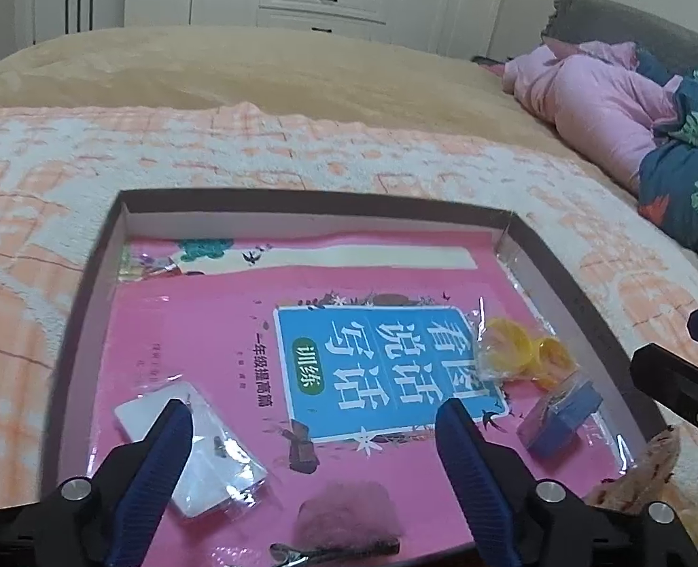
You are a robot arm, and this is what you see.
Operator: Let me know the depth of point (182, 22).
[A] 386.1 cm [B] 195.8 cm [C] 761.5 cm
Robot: B
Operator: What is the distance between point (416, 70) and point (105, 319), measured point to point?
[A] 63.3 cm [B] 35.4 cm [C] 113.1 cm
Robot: C
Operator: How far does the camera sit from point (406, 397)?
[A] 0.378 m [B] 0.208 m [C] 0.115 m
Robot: B
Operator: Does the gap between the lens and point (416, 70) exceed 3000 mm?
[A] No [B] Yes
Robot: A
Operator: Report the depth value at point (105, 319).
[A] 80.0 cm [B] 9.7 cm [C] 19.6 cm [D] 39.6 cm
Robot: C
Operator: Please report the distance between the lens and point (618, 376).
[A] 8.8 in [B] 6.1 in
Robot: A
